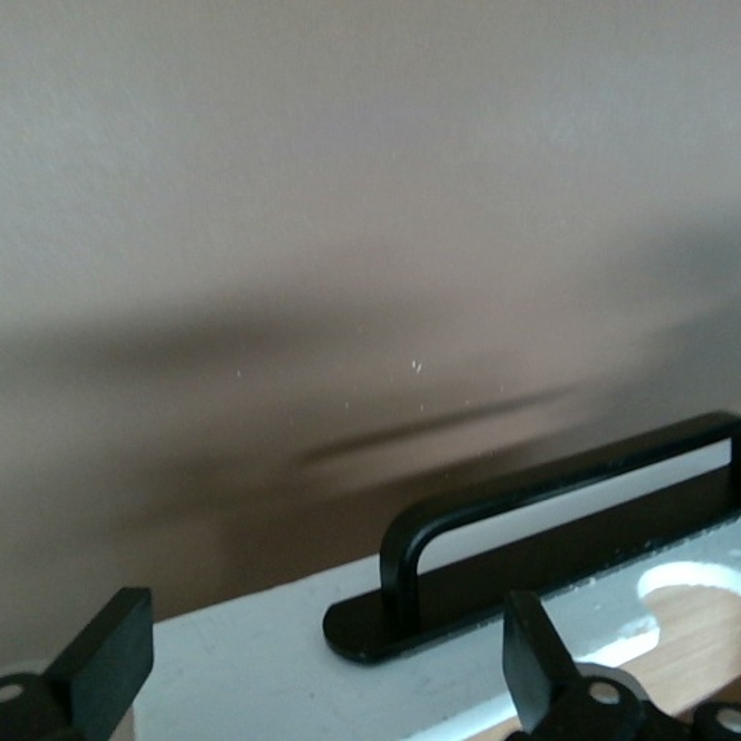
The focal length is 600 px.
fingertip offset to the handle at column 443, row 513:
Right: 0.03 meters; up: 0.02 meters; forward: 0.03 meters
